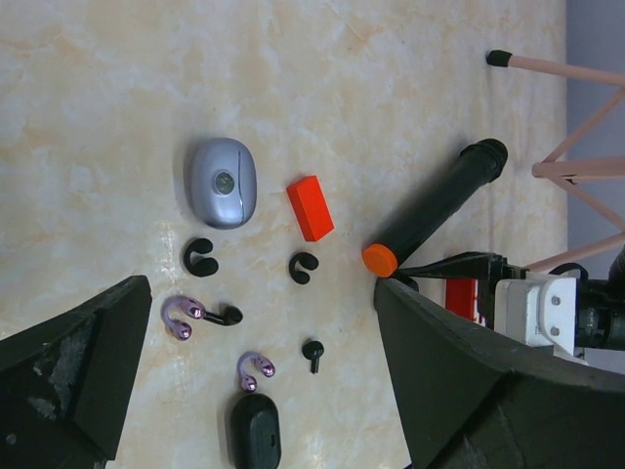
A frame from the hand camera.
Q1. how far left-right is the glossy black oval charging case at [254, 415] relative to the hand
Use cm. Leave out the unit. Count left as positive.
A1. +0.4

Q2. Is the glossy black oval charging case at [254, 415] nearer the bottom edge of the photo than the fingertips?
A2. yes

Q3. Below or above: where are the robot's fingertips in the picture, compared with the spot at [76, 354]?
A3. above

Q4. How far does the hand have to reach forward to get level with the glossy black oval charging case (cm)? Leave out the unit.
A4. 1.7

